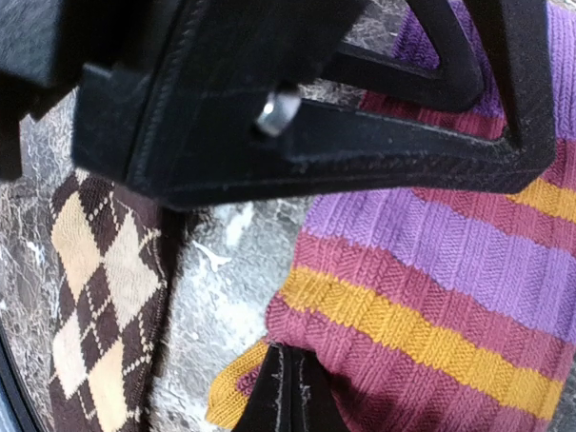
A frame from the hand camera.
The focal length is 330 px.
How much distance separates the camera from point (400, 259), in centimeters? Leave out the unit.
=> 7.2
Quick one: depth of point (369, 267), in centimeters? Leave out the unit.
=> 7.4
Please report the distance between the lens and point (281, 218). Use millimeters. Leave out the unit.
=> 98
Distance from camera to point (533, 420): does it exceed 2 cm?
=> yep
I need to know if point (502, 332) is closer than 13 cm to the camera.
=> yep
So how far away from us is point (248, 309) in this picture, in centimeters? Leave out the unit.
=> 10.0
